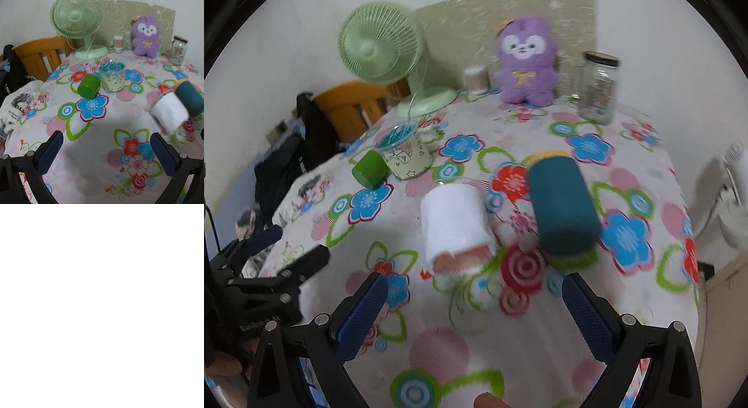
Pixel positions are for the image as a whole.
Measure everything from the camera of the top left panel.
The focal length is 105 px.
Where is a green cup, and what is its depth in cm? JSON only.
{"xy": [89, 88], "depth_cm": 24.9}
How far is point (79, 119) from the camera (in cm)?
23.8
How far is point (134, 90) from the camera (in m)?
0.293
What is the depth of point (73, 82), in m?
0.334
